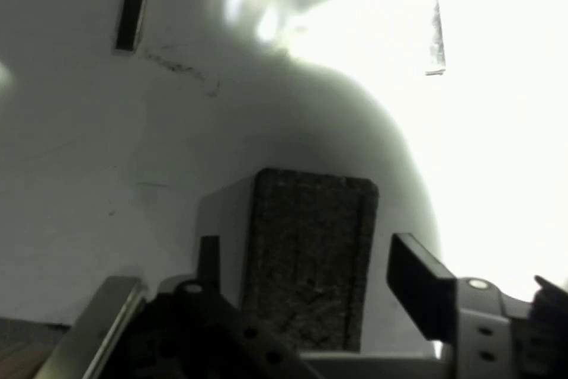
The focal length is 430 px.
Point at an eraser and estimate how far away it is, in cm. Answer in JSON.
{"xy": [313, 255], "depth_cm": 19.7}
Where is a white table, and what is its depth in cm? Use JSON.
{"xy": [48, 178], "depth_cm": 20.9}
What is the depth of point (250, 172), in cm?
20.4
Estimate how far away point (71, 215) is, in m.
0.208
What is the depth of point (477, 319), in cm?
10.0
